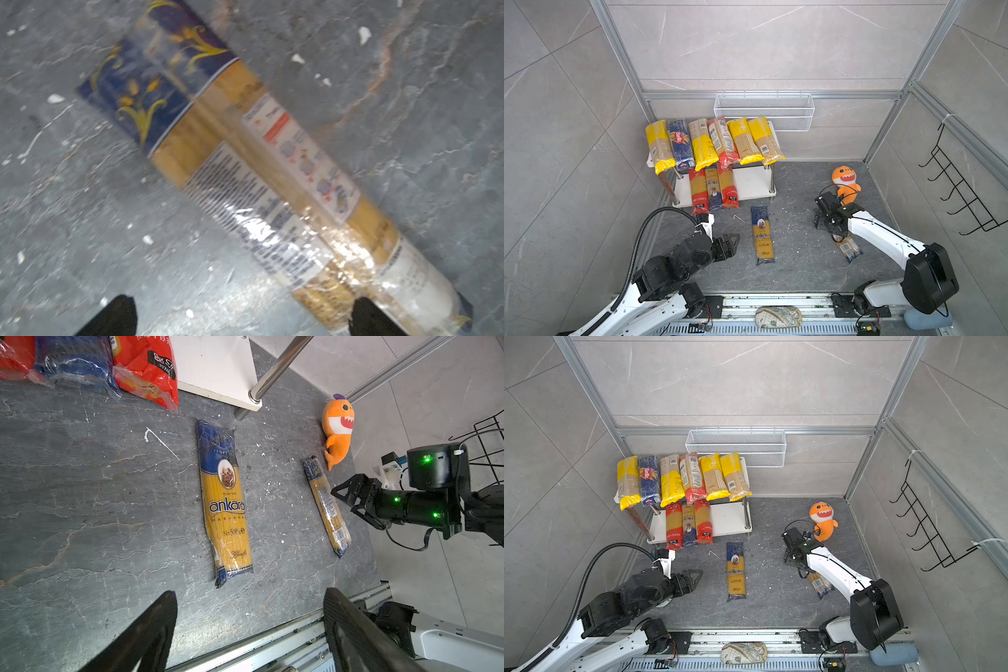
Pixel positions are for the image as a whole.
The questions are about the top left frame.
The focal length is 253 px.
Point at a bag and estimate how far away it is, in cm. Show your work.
Pixel: (250, 156)
Edges: (231, 235), (321, 149)
Apparent size = √((321 − 231)² + (235 − 149)²) = 124 px
True size ≈ 7.1 cm
Distance = focal length × true size / apparent size = 253 × 7.1 / 124 = 14.5 cm
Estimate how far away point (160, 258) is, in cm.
17.3
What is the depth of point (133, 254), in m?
0.17
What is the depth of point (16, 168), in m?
0.17
